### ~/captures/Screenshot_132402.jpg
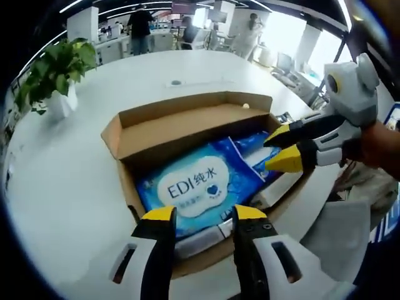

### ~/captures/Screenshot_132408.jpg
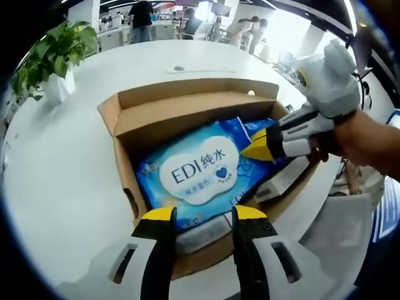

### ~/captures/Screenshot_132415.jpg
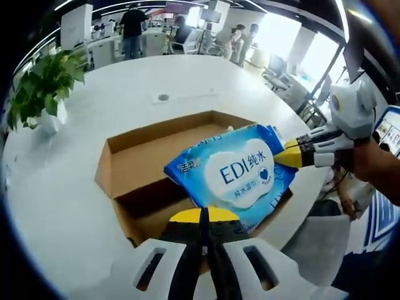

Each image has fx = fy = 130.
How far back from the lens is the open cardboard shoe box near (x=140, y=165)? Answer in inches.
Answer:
8.5
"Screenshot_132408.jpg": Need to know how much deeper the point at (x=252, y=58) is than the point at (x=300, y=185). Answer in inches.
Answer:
23.1
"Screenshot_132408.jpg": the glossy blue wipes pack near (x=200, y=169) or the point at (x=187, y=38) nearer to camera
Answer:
glossy blue wipes pack near (x=200, y=169)
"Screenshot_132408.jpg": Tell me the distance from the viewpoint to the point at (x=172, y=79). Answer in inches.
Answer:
14.0
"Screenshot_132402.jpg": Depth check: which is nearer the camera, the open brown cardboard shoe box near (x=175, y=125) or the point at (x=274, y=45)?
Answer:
open brown cardboard shoe box near (x=175, y=125)
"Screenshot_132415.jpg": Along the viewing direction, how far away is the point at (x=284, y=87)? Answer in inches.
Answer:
79.6
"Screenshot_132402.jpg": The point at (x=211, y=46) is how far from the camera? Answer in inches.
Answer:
95.0
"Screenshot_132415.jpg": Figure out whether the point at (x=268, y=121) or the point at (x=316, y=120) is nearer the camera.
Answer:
point at (x=268, y=121)
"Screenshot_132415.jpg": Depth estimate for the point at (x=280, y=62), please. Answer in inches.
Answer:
81.3
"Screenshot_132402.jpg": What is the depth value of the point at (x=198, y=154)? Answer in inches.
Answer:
8.0
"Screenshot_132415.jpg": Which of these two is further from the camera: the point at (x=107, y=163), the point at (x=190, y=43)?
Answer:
point at (x=190, y=43)
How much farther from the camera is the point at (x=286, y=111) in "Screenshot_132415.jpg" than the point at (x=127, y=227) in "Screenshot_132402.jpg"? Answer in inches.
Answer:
17.5
